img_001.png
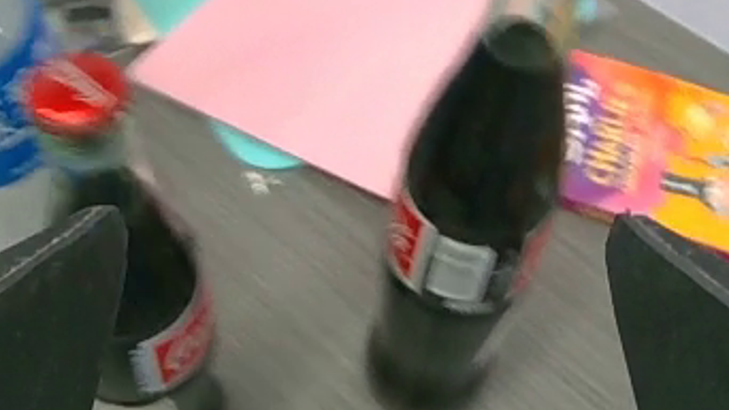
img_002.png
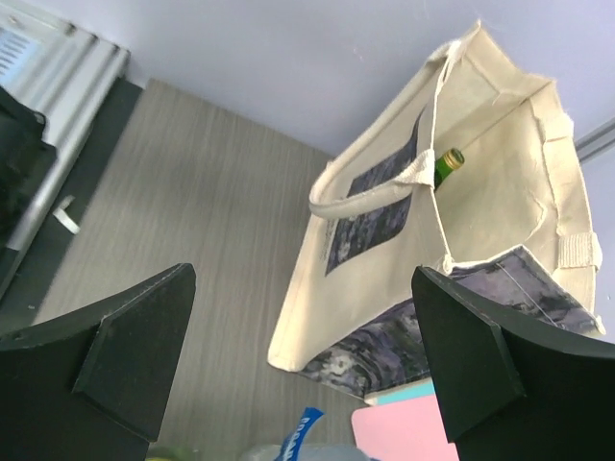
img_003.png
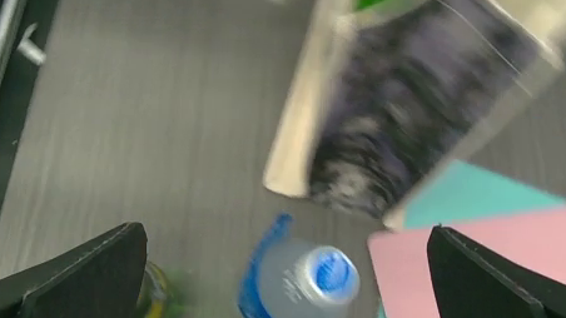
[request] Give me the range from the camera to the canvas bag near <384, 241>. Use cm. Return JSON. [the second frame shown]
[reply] {"answer_cm": 35}
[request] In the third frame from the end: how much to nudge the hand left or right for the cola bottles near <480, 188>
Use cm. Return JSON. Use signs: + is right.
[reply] {"right_cm": 4}
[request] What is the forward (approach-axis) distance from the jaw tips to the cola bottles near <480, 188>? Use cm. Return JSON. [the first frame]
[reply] {"answer_cm": 8}
